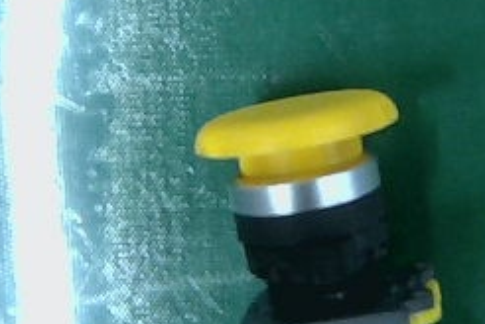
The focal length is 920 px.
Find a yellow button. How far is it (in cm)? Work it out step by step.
Pixel: (300, 137)
Edge pixels: (198, 152), (391, 123)
Apparent size = √((391 - 198)² + (152 - 123)²) = 195 px
Physical size ≈ 3.9 cm
Distance from the camera = focal length × physical size / apparent size = 920 × 3.9 / 195 = 18.4 cm
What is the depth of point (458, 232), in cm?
19.4
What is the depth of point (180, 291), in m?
0.199
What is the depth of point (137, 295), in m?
0.200
